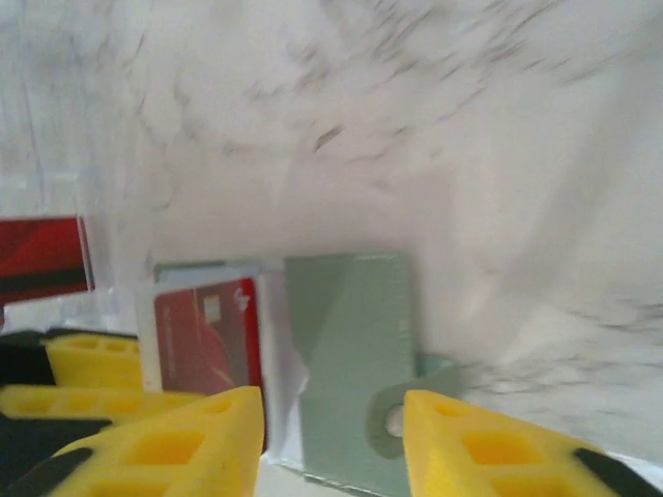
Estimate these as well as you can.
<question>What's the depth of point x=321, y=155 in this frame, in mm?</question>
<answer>Close to 175 millimeters.</answer>
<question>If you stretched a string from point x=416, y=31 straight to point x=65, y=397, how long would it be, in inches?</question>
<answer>They're about 6.7 inches apart.</answer>
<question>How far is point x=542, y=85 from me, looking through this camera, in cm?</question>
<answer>It's roughly 12.7 centimeters from the lens.</answer>
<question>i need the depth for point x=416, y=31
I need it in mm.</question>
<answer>Around 148 millimeters.</answer>
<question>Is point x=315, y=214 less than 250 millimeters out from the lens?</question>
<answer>Yes</answer>
